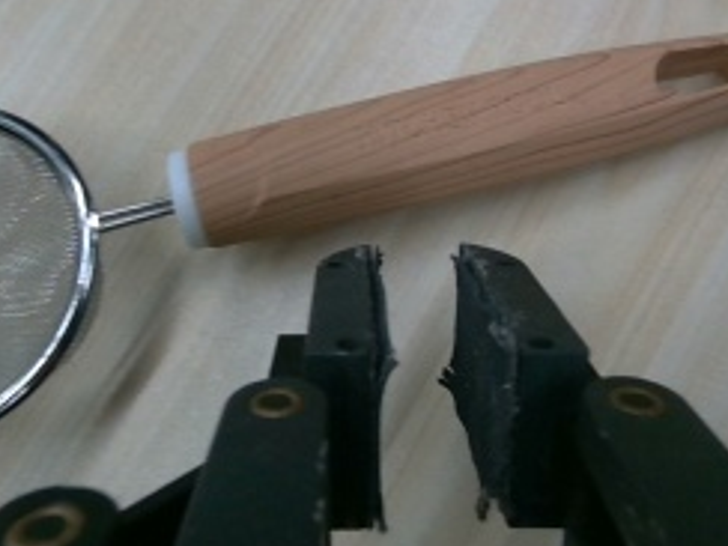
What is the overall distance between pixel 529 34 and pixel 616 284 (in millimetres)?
67

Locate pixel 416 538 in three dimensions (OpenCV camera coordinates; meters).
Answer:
(0.011, 0.058, 0.144)

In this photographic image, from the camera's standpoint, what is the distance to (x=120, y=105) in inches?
6.66

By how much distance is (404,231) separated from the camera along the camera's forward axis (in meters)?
0.159

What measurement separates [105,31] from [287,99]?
0.056m

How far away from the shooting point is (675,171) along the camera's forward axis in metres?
0.155

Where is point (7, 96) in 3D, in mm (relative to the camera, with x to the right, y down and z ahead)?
(-96, -47, 172)

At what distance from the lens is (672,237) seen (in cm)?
15.3

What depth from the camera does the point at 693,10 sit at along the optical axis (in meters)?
0.162

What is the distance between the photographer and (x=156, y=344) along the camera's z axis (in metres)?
0.159

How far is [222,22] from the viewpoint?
0.564ft

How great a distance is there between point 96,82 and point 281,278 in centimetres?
7.4

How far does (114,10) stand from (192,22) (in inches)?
0.90

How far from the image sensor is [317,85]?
16.6cm

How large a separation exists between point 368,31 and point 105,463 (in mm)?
126

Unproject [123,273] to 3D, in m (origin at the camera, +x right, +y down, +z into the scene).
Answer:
(-0.061, 0.000, 0.163)

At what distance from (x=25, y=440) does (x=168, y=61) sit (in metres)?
0.102

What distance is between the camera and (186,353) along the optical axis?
0.158 meters
